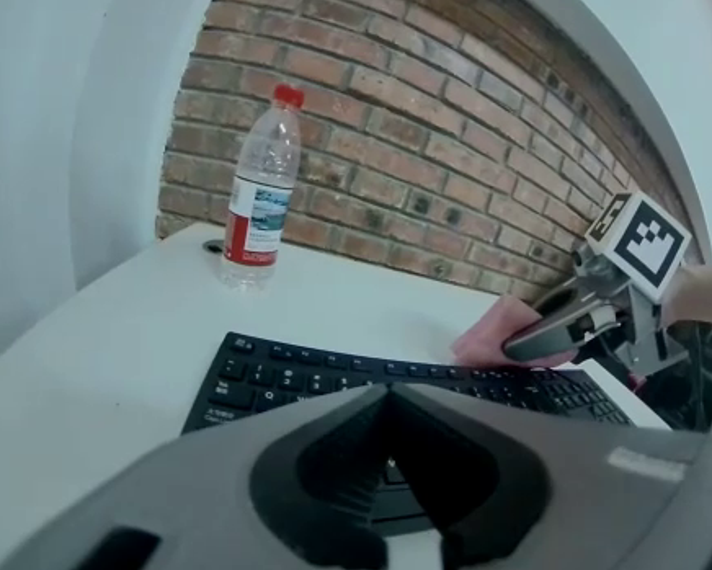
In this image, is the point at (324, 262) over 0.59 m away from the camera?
No
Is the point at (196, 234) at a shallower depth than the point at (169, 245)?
No
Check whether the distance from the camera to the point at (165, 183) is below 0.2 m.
No
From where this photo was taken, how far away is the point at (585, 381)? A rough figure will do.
0.24 m
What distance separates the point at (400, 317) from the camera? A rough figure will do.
0.34 m
